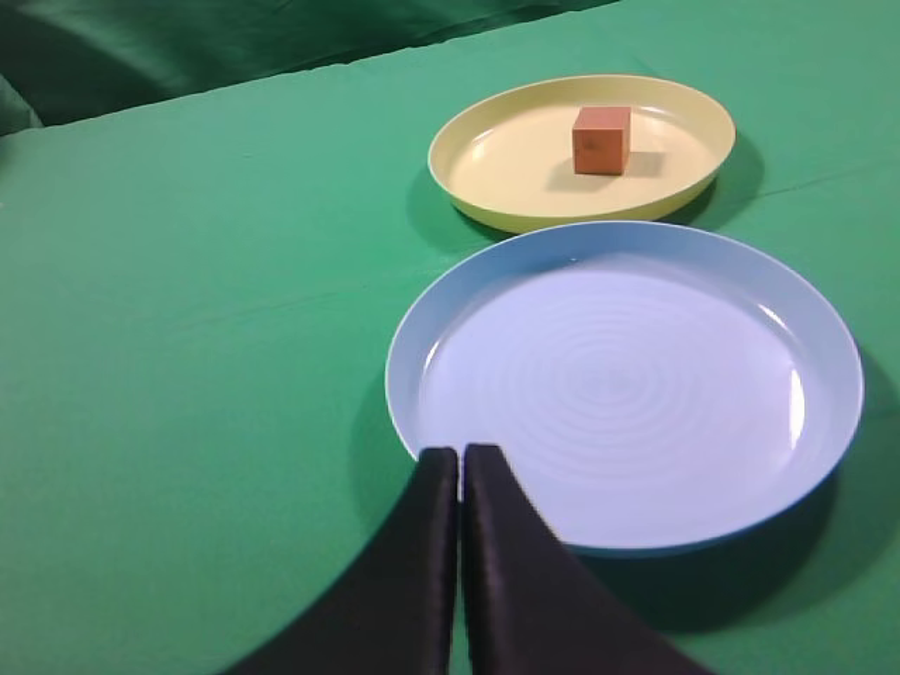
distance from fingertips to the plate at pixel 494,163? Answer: 15.7 in
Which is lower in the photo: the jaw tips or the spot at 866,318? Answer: the jaw tips
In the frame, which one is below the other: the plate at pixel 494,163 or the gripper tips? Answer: the gripper tips
